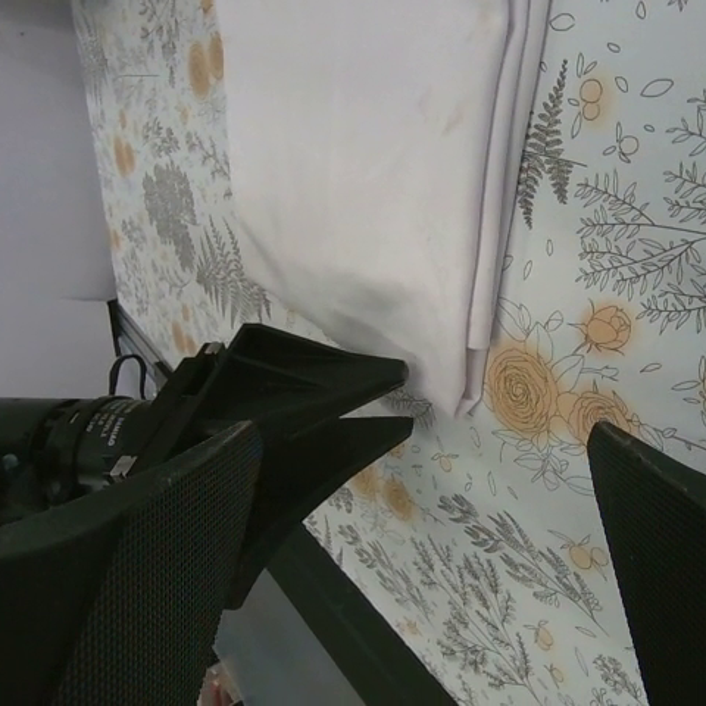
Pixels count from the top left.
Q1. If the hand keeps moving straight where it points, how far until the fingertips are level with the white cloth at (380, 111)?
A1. 17.3 cm.

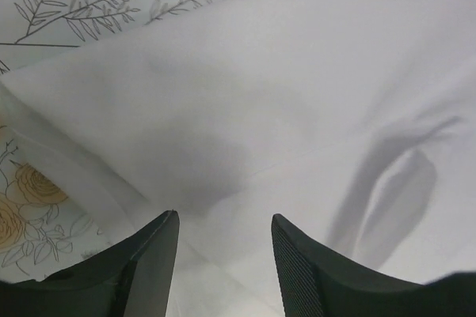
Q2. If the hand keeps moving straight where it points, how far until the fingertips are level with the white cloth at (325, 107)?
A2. 5.6 cm.

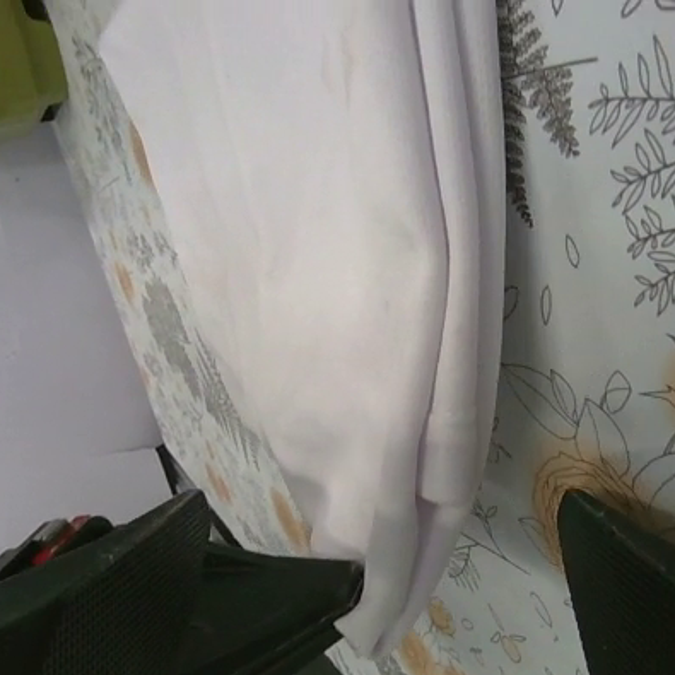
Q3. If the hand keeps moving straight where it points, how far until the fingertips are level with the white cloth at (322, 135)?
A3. 8.1 cm.

